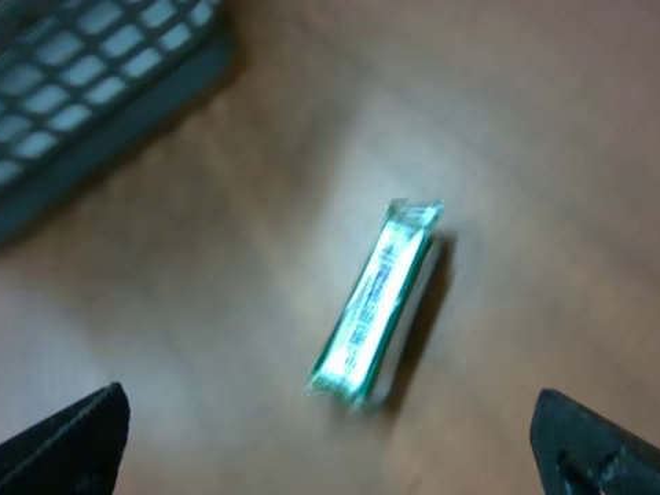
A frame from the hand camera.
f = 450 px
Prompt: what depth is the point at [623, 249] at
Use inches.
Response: 8.8 inches

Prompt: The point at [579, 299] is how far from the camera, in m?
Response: 0.220 meters

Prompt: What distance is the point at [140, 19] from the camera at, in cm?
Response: 32.6 centimeters

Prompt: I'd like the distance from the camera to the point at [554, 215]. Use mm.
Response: 242 millimeters

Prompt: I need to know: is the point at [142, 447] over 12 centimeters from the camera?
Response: yep

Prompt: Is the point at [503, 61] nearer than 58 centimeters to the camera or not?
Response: yep

